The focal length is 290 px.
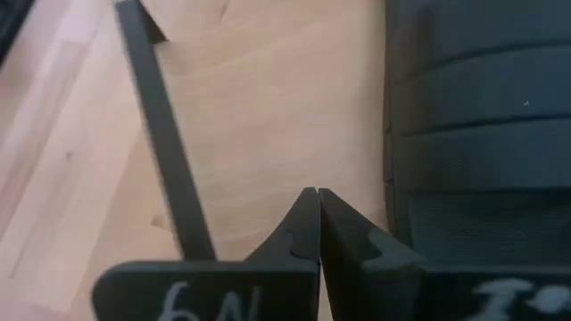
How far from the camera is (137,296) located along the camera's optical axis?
0.034m

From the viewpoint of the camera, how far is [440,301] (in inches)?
1.39

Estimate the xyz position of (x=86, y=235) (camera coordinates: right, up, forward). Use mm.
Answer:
(-196, -76, 282)

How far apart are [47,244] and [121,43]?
0.229 metres

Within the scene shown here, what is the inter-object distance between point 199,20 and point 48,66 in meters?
0.180

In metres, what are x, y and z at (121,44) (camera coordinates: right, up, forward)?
(-0.189, 0.133, 0.333)

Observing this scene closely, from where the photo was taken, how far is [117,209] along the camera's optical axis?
28.8cm

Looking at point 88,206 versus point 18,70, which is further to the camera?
point 18,70

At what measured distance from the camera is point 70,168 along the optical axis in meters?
0.299

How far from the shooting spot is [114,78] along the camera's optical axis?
0.322 metres

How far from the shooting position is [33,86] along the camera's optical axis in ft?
1.057

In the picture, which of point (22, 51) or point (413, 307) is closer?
point (413, 307)

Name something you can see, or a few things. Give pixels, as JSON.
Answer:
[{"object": "black slide", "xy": [478, 116]}]

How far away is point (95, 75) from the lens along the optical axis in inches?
12.75

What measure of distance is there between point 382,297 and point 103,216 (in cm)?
31.0

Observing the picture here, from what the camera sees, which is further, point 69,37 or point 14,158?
point 69,37

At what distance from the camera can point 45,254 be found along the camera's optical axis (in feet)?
0.916
